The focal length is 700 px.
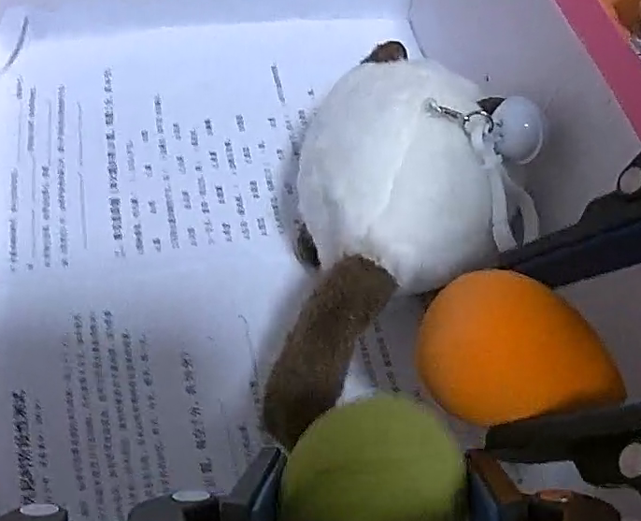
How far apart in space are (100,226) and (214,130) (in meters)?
0.06

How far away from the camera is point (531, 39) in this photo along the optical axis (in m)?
0.22

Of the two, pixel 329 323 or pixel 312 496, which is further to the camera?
pixel 329 323

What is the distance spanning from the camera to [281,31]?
31.3 centimetres

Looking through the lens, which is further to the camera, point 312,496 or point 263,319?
point 263,319

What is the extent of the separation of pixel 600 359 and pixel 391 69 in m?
0.12

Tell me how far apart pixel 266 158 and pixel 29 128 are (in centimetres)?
10.1

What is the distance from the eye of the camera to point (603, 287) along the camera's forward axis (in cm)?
20.2

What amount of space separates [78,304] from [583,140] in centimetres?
17.6

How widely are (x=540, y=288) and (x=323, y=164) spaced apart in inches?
3.17

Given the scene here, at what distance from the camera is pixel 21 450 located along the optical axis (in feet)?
0.67

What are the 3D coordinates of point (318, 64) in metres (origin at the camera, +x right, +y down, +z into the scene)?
(-0.002, -0.088, 0.305)

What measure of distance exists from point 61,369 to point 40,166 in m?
0.09

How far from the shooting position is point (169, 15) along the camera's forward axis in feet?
0.98

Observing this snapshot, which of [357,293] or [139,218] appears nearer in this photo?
[357,293]

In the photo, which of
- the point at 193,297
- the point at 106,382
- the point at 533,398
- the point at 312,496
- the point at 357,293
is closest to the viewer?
the point at 312,496

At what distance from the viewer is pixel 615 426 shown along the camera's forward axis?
128 mm

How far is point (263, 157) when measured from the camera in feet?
0.90

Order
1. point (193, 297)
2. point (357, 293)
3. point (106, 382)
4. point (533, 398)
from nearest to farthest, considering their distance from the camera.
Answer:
point (533, 398) < point (357, 293) < point (106, 382) < point (193, 297)

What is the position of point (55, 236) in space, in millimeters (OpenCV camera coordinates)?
(-98, -10, 246)

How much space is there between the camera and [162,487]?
0.20 metres

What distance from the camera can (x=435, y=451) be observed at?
0.13m

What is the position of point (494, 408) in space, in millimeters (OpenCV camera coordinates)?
(40, 34, 154)
